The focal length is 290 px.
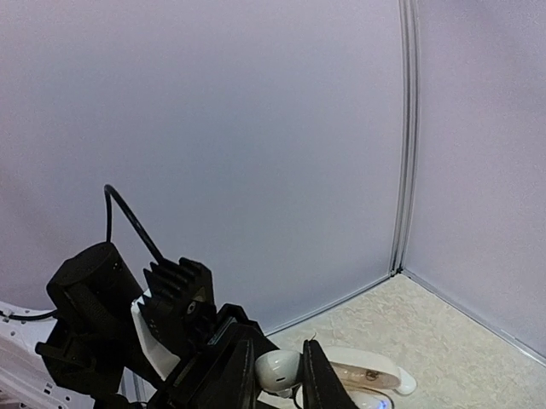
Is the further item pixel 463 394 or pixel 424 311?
pixel 424 311

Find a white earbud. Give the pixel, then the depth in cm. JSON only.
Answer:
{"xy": [275, 367], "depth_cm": 8.7}

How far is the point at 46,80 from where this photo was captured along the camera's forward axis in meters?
0.31

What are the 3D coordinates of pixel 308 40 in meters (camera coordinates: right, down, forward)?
(0.063, -0.301, 0.479)

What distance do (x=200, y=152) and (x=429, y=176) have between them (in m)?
0.54

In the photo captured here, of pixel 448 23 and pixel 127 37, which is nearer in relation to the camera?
pixel 127 37

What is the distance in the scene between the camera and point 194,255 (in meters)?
0.51

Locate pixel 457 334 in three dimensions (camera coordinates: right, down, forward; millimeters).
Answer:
(409, 293, 514)

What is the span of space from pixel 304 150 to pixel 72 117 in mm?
414

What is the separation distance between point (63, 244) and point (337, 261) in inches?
23.17

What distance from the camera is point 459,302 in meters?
0.61

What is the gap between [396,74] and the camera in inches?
23.54

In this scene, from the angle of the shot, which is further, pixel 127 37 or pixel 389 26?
pixel 389 26

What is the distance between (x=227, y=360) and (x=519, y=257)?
0.61 m

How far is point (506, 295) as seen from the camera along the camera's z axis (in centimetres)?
48.5

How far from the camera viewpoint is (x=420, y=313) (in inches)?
23.48

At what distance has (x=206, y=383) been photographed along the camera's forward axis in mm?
146

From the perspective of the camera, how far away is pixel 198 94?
429mm
